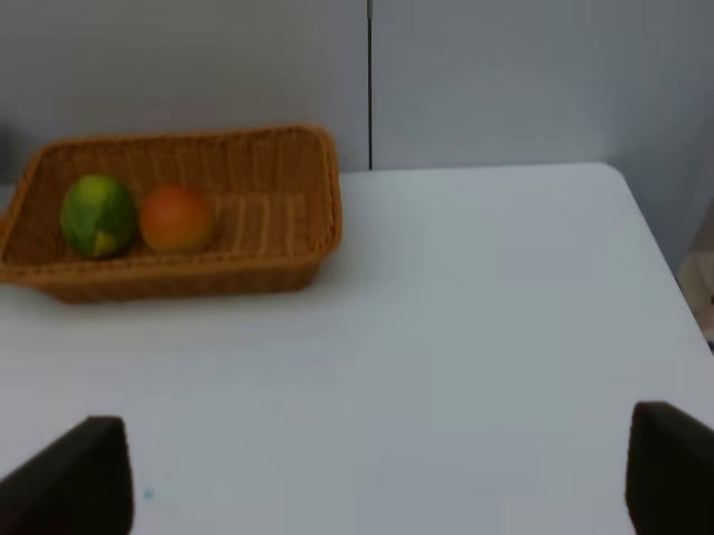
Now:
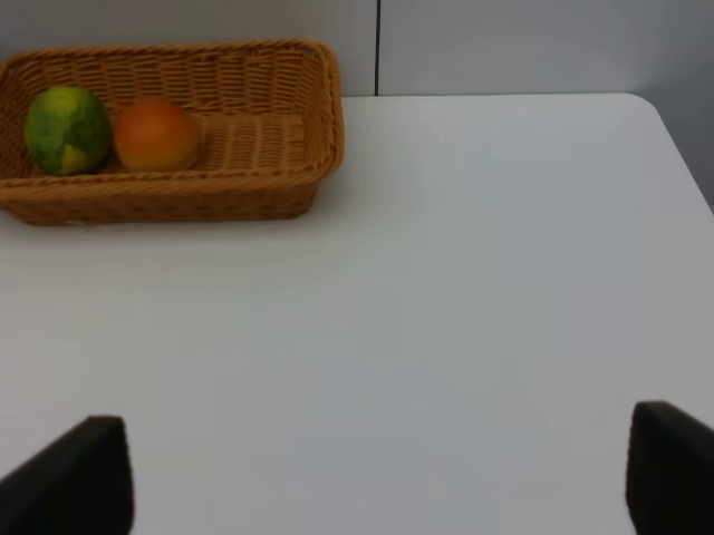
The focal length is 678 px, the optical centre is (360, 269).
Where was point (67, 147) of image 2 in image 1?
[99, 233]
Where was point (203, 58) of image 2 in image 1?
[216, 144]
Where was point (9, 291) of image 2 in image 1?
[49, 364]
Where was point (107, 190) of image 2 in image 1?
[136, 273]
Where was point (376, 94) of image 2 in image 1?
[370, 167]
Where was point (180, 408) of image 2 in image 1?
[203, 469]
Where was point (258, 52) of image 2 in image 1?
[264, 138]
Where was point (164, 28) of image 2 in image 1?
[181, 119]
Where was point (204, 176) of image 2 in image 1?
[220, 259]
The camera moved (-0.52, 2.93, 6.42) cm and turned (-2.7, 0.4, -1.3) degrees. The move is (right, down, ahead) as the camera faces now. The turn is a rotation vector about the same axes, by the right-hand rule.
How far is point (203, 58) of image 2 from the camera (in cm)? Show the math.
Same point in image 1: (216, 144)
Lens distortion: small
With the camera's turn undone = (216, 144) rotated by (2.7, -0.4, 1.3) degrees = (213, 107)
Disparity in y = 107 - 58 = 49 px
Pixels from centre = 107 - 269 = -162 px
Depth = (focal length * move down - pixels from centre * move ahead) / disparity = (678 * 2.93 - (-162) * 6.42) / 49 = (1986.54 - (-1040.04)) / 49 = 3026.58 / 49 = 61.8 cm
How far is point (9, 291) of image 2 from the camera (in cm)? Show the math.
Same point in image 1: (49, 364)
Lens distortion: small
With the camera's turn undone = (49, 364) rotated by (2.7, -0.4, 1.3) degrees = (43, 325)
Disparity in x = 43 - 9 = 34 px
Pixels from centre = 43 - 360 = -317 px
Depth = (focal length * move right - pixels from centre * move ahead) / disparity = (678 * (-0.52) - (-317) * 6.42) / 34 = (-352.56 - (-2035.14)) / 34 = 1682.58 / 34 = 49.5 cm
